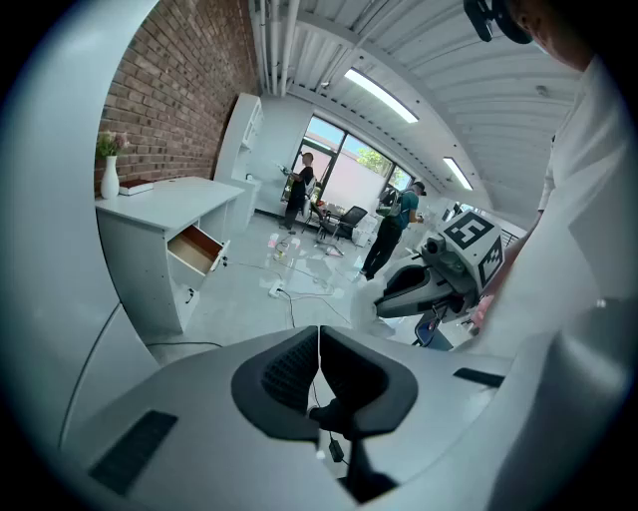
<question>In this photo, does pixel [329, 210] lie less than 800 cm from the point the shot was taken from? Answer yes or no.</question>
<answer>Yes</answer>
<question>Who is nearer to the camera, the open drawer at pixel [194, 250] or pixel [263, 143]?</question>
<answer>open drawer at pixel [194, 250]</answer>
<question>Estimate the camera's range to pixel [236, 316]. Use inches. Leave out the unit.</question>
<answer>45.6</answer>
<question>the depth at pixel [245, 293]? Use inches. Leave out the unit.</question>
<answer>55.8</answer>
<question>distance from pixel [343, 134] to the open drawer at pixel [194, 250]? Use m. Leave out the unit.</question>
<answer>3.896</answer>
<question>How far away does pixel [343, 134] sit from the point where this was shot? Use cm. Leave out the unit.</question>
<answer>310.7</answer>
